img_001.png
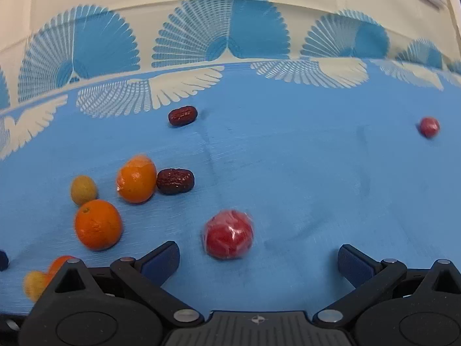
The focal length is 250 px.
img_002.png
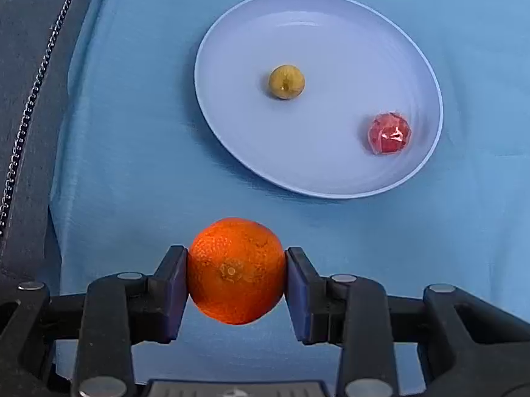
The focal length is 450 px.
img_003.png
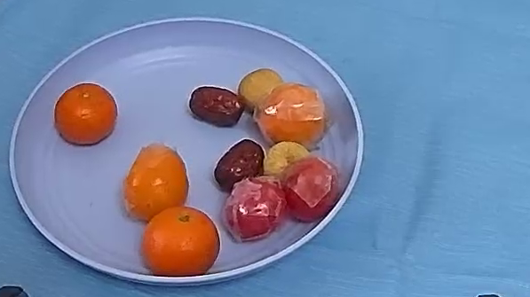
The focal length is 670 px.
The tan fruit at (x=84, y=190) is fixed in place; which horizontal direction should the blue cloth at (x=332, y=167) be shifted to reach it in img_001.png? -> left
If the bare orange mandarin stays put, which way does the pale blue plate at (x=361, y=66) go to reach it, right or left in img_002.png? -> left
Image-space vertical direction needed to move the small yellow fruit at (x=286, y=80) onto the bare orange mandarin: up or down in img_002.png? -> down
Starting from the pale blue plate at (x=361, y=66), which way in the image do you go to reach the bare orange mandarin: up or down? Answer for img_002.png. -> down
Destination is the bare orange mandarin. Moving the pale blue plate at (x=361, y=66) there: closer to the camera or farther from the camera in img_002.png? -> closer
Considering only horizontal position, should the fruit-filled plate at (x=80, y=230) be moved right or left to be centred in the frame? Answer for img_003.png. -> right
